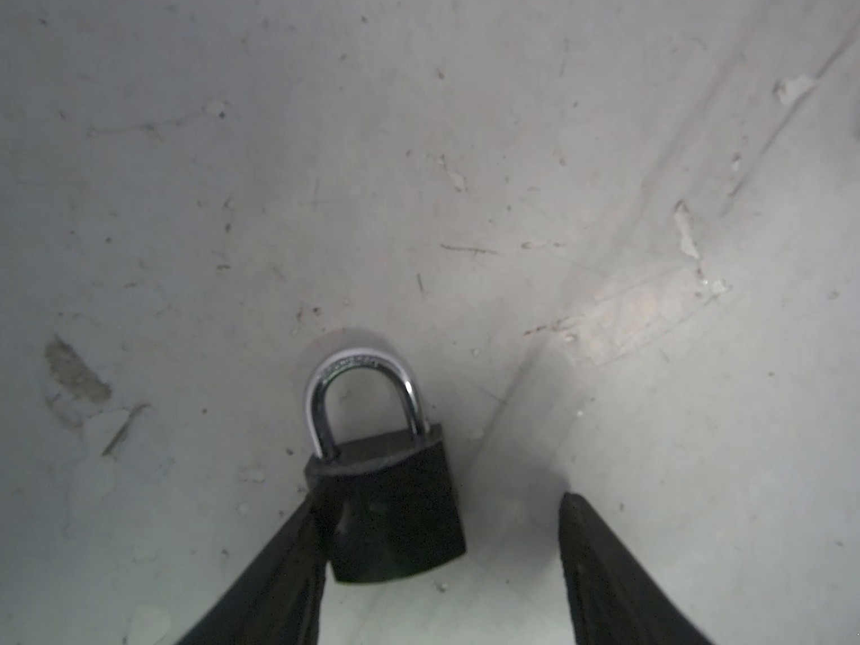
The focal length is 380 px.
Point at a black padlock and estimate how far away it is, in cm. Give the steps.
Position in the image: (397, 533)
Edges: (306, 477), (444, 448)
Size in the image = √((444 − 306)² + (477 − 448)²) = 141 px
Actual size ≈ 3.1 cm
Distance = focal length × actual size / size in the image = 380 × 3.1 / 141 = 8.4 cm
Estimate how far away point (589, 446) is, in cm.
9.4
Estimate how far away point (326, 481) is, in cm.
8.3
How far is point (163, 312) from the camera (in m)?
0.09
